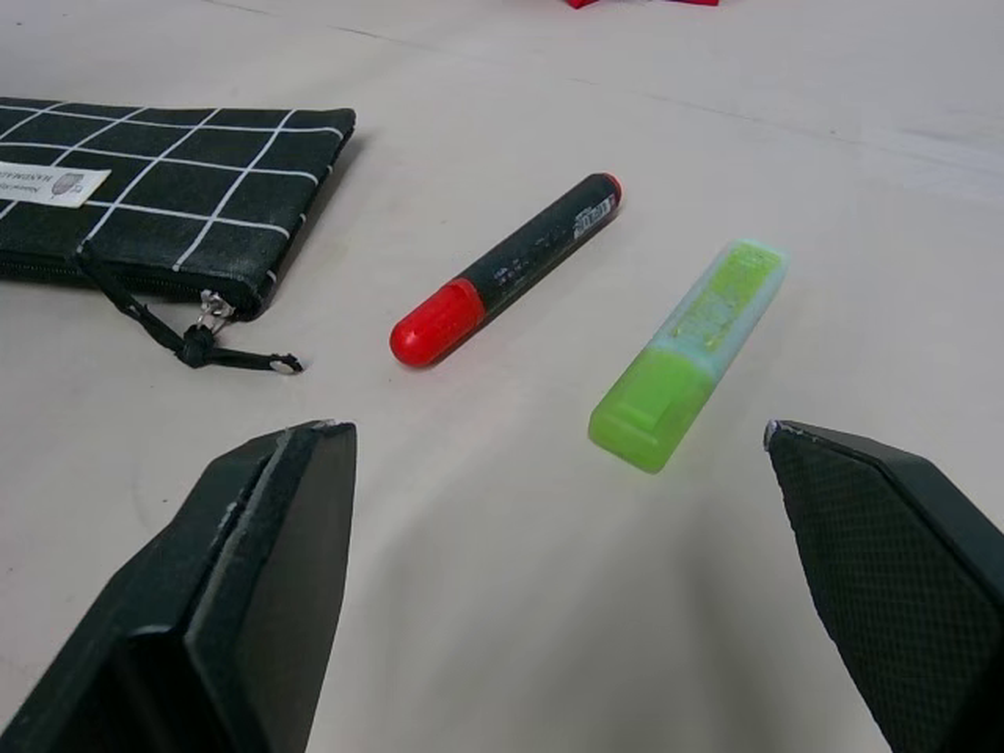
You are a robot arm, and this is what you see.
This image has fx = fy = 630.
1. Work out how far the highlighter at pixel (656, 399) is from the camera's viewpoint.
Approximately 17.4 cm
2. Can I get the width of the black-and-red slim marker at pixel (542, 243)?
Approximately 1.8 cm
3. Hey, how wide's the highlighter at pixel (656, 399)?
Approximately 2.3 cm
